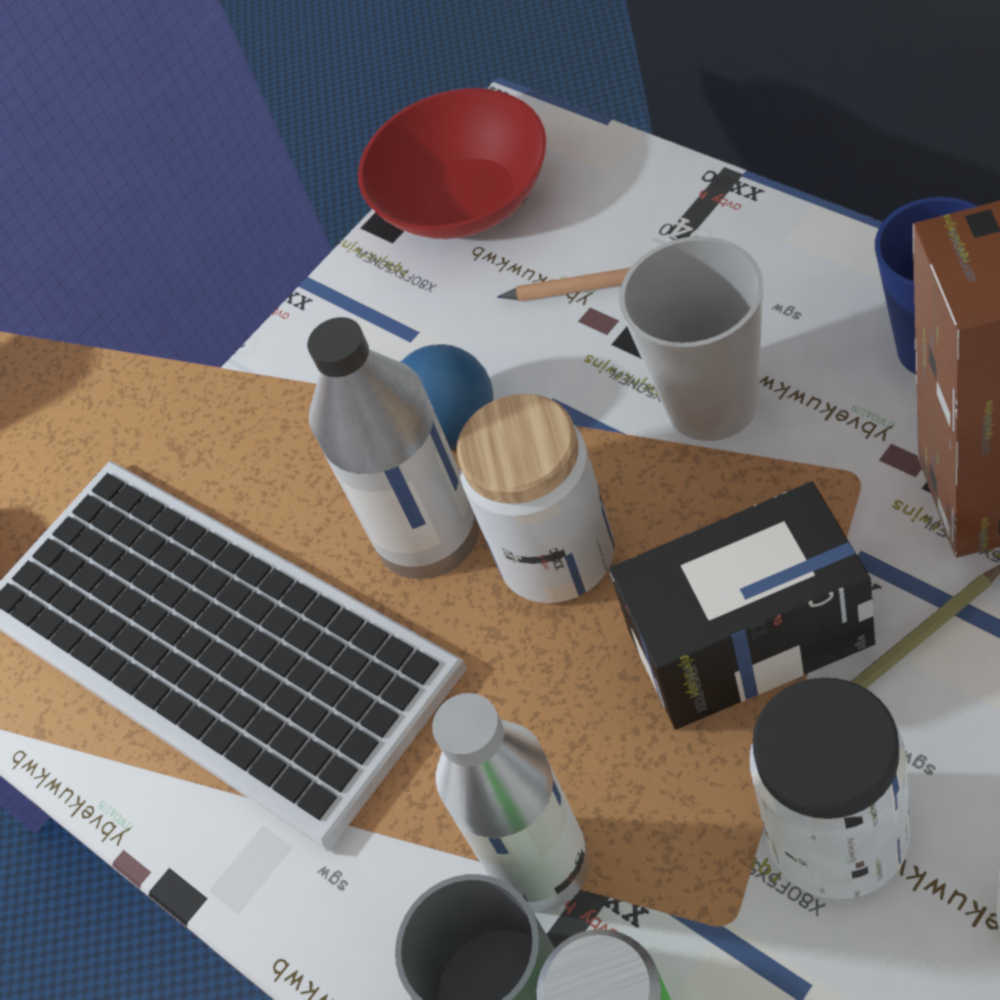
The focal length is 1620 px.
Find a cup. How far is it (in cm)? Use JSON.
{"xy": [695, 309], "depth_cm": 97.7}
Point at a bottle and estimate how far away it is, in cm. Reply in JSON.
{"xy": [389, 454], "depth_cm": 87.5}
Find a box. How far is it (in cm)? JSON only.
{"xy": [746, 604], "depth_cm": 83.4}
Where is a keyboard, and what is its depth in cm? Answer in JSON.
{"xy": [226, 650], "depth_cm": 95.9}
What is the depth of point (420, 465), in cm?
89.5
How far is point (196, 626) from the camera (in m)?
0.977
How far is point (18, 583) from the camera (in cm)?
102.2
